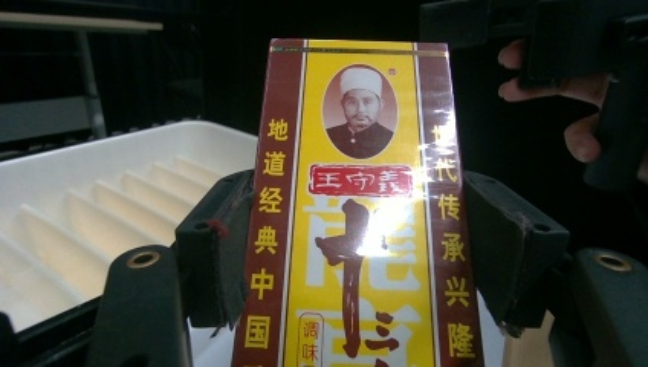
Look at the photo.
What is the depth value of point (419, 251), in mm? 78 mm.
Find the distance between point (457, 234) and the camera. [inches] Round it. 3 in.
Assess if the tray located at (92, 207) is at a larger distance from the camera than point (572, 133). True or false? True.
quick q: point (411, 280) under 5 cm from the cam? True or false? False.
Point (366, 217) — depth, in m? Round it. 0.08 m.
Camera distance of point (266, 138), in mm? 88 mm.
